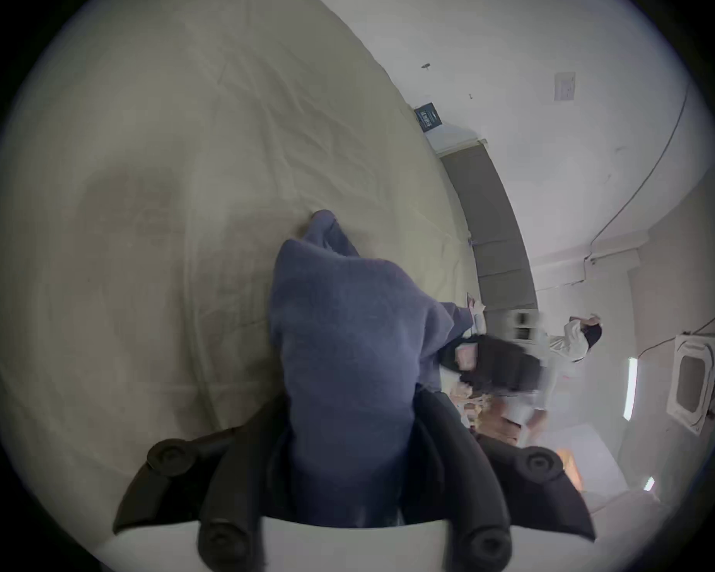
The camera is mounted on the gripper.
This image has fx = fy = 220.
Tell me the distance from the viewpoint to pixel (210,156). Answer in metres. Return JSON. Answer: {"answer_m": 0.076}
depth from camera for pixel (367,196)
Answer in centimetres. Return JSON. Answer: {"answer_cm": 20.0}
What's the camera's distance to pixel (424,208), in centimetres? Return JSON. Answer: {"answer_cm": 39.2}
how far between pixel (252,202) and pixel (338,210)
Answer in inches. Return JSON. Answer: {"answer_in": 2.9}
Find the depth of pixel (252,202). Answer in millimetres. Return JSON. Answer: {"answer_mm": 95}
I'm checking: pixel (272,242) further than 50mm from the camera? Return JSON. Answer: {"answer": true}
